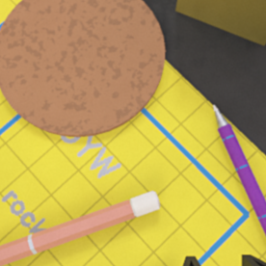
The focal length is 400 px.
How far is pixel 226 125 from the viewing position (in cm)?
21.0

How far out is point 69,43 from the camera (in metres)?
0.226

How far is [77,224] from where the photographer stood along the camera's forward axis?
19.5cm

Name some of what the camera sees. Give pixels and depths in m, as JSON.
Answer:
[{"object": "pen", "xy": [257, 197], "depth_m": 0.200}, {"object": "coaster", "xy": [79, 57], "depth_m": 0.223}, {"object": "pencil", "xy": [28, 245], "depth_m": 0.193}]

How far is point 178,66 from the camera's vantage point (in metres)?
0.227

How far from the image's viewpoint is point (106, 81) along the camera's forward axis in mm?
220

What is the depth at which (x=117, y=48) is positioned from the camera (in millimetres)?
225

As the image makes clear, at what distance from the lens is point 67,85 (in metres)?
0.219
